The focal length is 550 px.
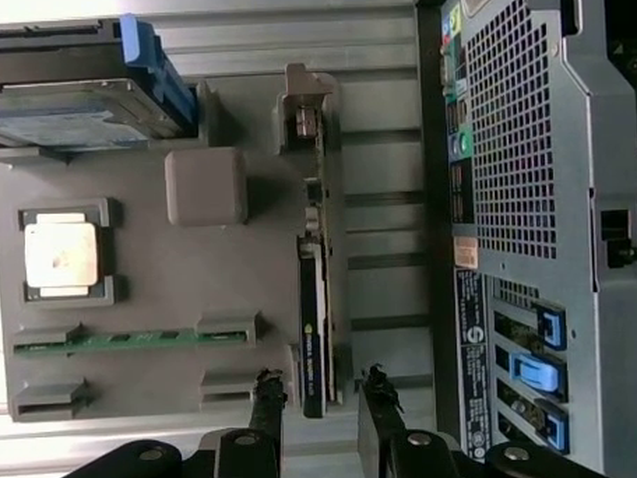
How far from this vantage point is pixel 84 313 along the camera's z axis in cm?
33.7

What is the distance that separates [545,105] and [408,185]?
0.14 meters

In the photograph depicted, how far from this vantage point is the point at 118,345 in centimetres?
31.7

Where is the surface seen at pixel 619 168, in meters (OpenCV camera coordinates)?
(0.102, -0.024, 0.189)

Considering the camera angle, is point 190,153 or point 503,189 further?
point 503,189

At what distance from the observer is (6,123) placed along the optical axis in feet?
0.78

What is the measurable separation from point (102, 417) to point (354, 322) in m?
0.17

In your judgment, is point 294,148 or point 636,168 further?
point 294,148

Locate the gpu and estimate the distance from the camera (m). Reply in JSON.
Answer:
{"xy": [313, 295], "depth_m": 0.272}

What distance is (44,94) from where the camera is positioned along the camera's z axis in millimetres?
198

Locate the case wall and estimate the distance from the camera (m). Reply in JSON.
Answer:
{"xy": [509, 169], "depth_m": 0.255}

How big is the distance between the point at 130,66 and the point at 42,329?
0.700 ft

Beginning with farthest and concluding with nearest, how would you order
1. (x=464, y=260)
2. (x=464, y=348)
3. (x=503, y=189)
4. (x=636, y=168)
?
(x=464, y=348)
(x=464, y=260)
(x=503, y=189)
(x=636, y=168)

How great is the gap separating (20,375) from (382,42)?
311 mm

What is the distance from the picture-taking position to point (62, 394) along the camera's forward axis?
0.32 meters

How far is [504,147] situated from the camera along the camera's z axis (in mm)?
258

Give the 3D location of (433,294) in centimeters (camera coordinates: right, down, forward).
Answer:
(7.2, 3.4, 34.6)

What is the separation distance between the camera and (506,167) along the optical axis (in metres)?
0.26

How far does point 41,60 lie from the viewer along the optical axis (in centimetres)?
18.8
